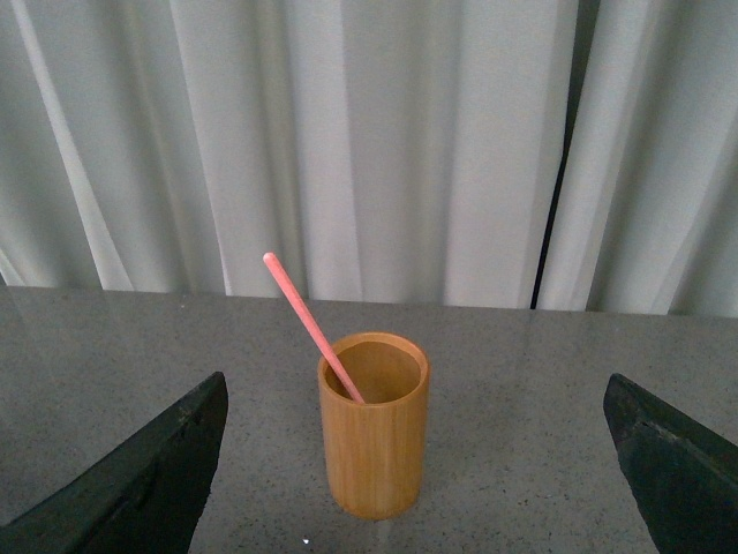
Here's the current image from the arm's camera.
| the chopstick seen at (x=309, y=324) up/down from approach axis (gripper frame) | 116 mm down. |
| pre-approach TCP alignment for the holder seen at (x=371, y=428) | 7 mm left, 166 mm down. |
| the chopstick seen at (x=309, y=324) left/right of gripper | Left. |
